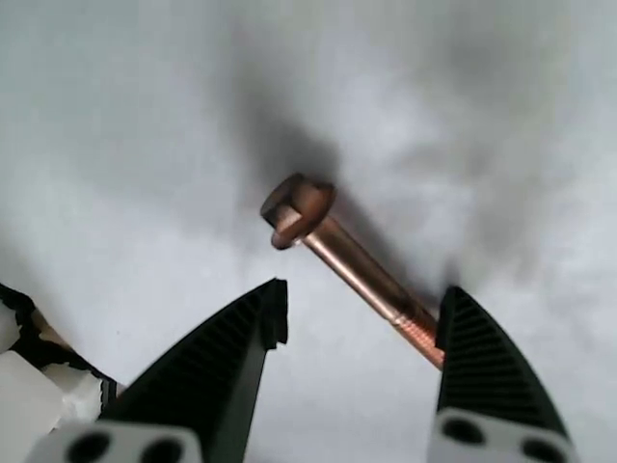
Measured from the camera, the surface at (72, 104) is one hundred thirty-seven millimetres away.
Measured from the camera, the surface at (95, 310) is two hundred thirteen millimetres away.
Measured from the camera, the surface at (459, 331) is one hundred nine millimetres away.
